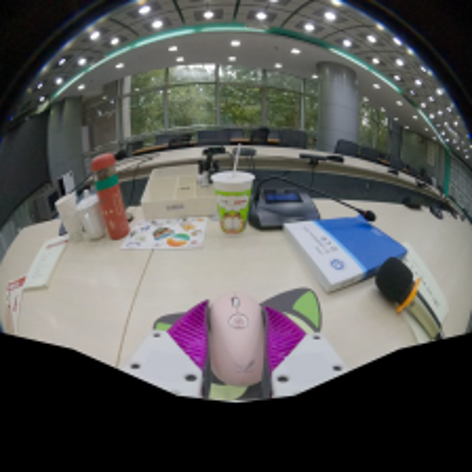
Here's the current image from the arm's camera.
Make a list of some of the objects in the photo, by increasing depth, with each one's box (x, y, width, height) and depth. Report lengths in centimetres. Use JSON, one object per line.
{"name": "gray and green mouse pad", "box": [154, 289, 168, 111], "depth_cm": 26.0}
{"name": "red bottle", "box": [91, 154, 40, 86], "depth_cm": 32.1}
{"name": "blue and white book", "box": [284, 217, 123, 76], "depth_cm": 33.2}
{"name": "white mug", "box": [76, 192, 29, 46], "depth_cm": 35.4}
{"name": "green and white cup", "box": [211, 171, 44, 63], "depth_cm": 35.7}
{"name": "black microphone", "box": [253, 177, 124, 44], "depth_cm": 41.3}
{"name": "beige storage box", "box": [141, 164, 76, 55], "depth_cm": 50.5}

